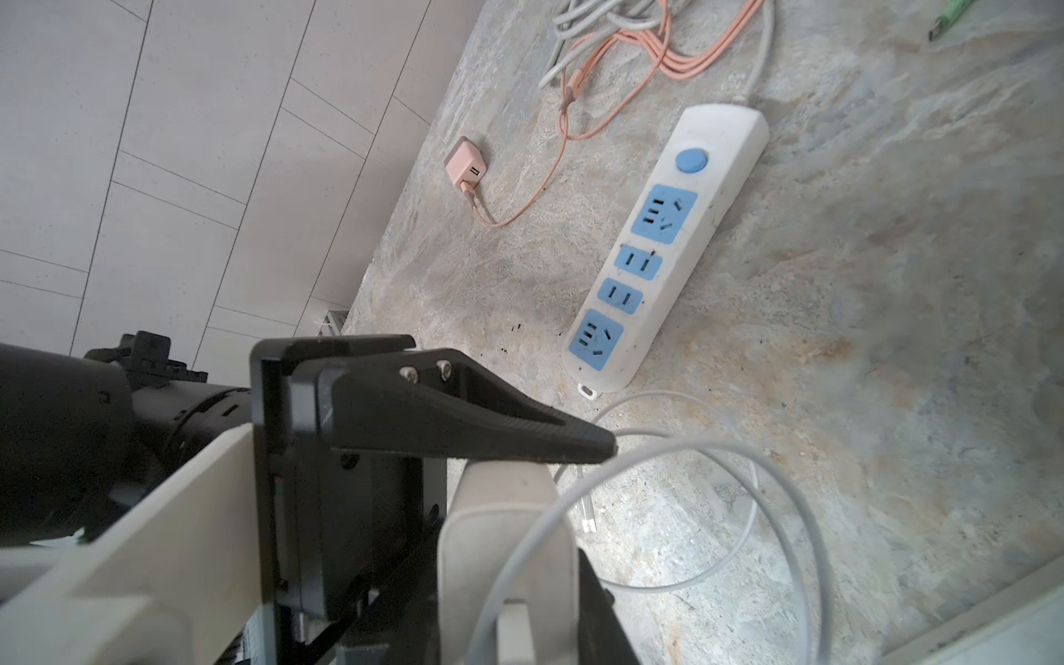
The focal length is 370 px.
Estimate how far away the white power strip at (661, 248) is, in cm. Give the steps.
Physical size ≈ 5.6 cm
Edges: (623, 227), (694, 266)
Size in the image = sqrt((694 - 623)^2 + (266 - 227)^2) = 81 px
Distance from the camera = focal length * physical size / size in the image = 370 * 5.6 / 81 = 25.6 cm
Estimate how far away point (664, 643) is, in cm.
23.1
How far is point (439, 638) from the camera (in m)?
0.069
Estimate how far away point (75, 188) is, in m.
0.451
